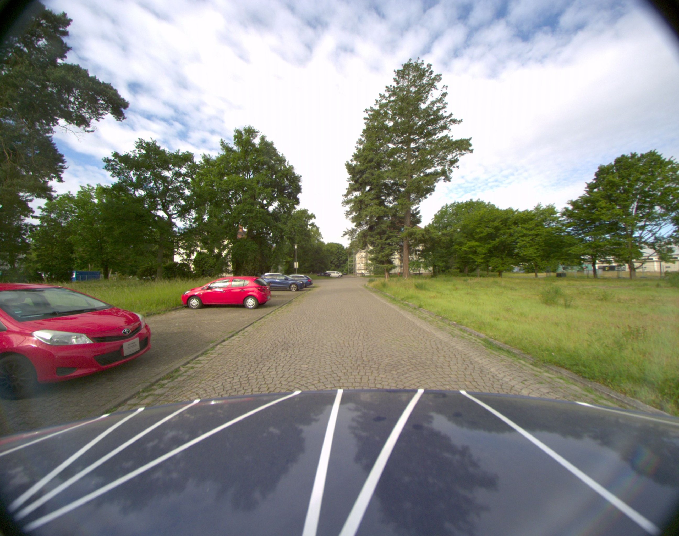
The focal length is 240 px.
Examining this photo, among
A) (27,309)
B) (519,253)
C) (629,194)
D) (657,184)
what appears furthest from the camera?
(519,253)

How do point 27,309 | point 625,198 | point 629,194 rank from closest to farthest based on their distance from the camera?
point 27,309 → point 629,194 → point 625,198

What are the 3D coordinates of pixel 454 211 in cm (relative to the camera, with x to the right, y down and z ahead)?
(2543, -1321, 5353)

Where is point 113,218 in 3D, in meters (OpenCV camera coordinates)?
(-22.70, -5.24, 23.75)

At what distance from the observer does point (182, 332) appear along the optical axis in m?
7.22

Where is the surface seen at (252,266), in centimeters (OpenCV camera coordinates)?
(-2130, -96, 5720)

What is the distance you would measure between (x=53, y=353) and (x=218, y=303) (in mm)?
7491

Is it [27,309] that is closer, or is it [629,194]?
[27,309]

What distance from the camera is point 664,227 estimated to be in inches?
769

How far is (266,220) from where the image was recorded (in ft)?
124

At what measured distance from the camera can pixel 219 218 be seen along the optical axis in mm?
40469

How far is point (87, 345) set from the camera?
3494mm

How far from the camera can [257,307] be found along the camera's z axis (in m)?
11.9

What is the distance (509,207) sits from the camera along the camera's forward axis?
121 ft

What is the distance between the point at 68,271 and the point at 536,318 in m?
56.9

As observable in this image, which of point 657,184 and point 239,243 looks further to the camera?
point 239,243

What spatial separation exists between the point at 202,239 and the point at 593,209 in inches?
1713

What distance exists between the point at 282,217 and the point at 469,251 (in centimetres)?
3109

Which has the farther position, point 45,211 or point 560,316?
point 45,211

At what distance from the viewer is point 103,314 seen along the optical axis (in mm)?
4498

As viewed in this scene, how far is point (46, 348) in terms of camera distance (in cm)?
318

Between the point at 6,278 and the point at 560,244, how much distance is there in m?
72.4

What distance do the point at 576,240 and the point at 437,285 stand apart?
57.5 feet
